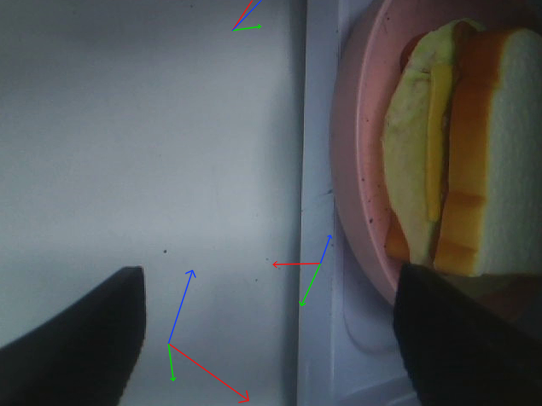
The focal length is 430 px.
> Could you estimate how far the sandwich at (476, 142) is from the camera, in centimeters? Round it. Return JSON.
{"result_cm": 22}
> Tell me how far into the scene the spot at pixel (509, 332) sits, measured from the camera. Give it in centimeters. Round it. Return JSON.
{"result_cm": 8}
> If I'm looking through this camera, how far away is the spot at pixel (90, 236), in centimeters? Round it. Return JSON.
{"result_cm": 20}
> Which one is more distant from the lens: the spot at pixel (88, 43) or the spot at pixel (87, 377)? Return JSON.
{"result": "spot at pixel (88, 43)"}
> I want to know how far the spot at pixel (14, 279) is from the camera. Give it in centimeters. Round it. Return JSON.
{"result_cm": 19}
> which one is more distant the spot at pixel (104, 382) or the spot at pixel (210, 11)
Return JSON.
{"result": "spot at pixel (210, 11)"}
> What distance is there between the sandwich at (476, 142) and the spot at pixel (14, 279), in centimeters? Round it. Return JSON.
{"result_cm": 23}
